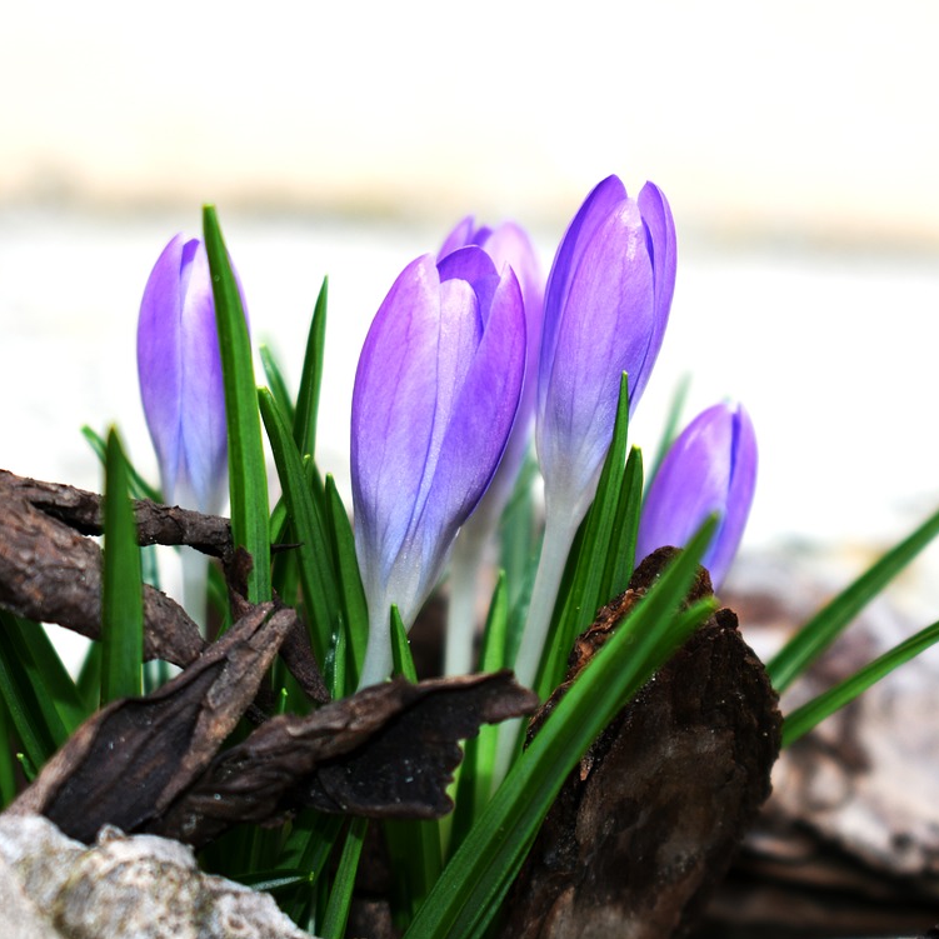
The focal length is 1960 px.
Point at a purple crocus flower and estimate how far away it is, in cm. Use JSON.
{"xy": [590, 373], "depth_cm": 22.5}
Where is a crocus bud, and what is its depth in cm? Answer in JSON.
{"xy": [430, 421], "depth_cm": 21.7}
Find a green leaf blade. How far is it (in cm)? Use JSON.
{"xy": [239, 414], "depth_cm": 22.6}
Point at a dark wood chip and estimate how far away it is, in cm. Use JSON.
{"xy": [638, 819], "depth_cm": 23.9}
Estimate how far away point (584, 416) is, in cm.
22.8
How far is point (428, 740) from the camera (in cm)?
20.5
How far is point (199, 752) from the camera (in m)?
0.204
